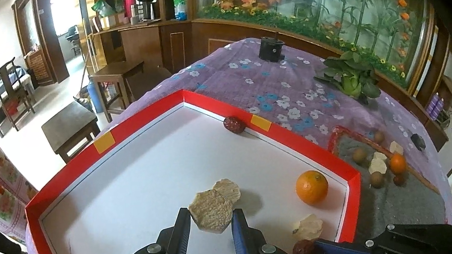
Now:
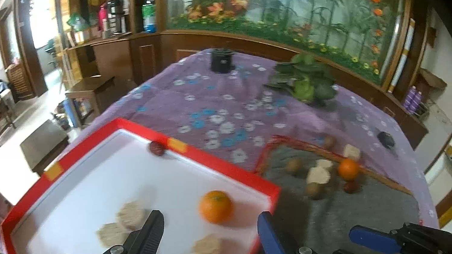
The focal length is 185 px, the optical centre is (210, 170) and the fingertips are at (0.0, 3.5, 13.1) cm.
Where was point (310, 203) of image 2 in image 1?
[373, 190]
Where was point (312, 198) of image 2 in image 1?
[374, 187]
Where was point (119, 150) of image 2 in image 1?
[186, 124]
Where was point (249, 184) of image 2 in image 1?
[332, 168]
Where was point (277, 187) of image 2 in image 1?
[358, 172]
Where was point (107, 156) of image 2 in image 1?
[172, 129]
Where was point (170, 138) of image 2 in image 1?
[252, 115]
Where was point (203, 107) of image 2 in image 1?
[265, 91]
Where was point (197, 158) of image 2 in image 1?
[280, 139]
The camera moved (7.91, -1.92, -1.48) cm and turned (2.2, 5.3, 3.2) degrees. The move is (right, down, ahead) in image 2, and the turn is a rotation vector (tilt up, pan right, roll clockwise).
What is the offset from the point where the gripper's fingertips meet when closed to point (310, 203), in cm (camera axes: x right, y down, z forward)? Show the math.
In image 1: (373, 190)
Lens distortion: too large to triangulate
Estimated depth ≈ 21.2 cm
Right of the camera ≈ 12.9 cm
Down from the camera ≈ 4.2 cm
From the fingertips = (right, down, depth) − fingertips = (12.9, 4.2, 21.2) − (0.0, 3.5, 13.1) = (12.9, 0.7, 8.1) cm
Between the fingers? no
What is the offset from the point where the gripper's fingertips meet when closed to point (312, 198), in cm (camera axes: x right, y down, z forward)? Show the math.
In image 1: (374, 187)
Lens distortion: too large to triangulate
Estimated depth ≈ 21.3 cm
Right of the camera ≈ 13.4 cm
Down from the camera ≈ 3.7 cm
From the fingertips = (right, down, depth) − fingertips = (13.4, 3.7, 21.3) − (0.0, 3.5, 13.1) = (13.4, 0.2, 8.2) cm
Between the fingers? no
